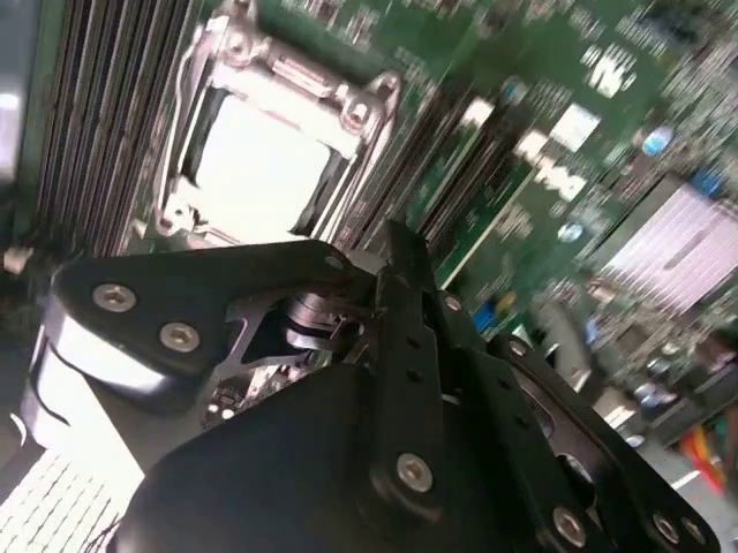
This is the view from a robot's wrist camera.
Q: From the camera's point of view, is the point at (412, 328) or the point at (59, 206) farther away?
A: The point at (59, 206).
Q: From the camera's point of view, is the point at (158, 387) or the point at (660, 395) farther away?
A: The point at (660, 395).
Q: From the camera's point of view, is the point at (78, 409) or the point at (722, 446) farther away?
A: The point at (722, 446).
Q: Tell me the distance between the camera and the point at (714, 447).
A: 7.8 inches.
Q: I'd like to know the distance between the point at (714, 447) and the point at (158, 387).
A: 9.2 inches.
